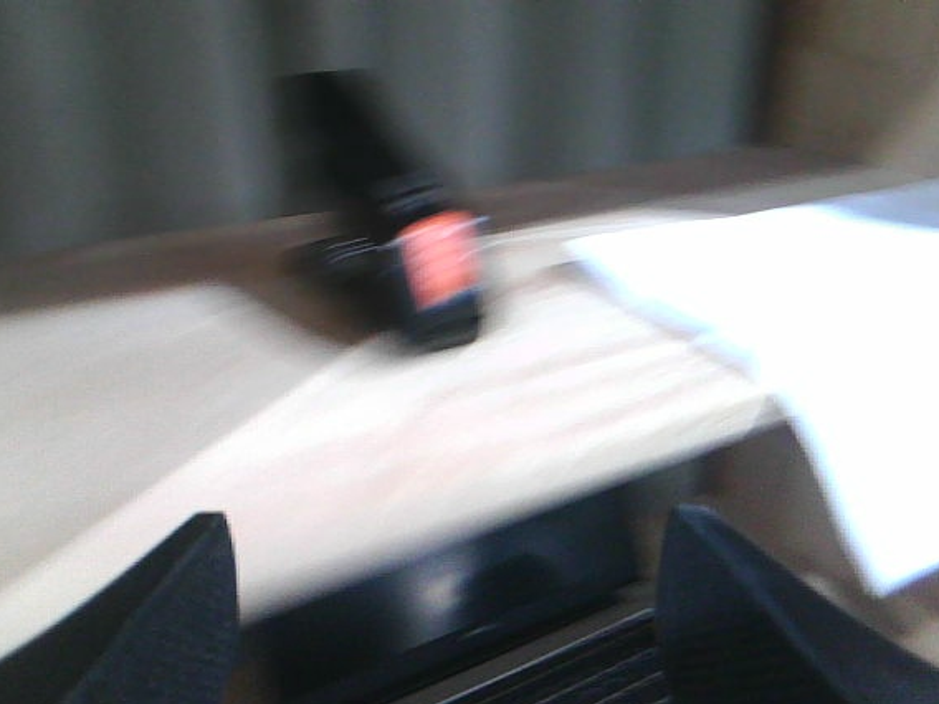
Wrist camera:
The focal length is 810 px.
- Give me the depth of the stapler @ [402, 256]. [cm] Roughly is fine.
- Around 31cm.
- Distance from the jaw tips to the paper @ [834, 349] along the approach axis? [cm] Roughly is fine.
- Around 19cm.
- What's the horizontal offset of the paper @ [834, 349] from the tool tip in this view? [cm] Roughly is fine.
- 15cm right.
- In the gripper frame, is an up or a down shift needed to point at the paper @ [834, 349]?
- Down.
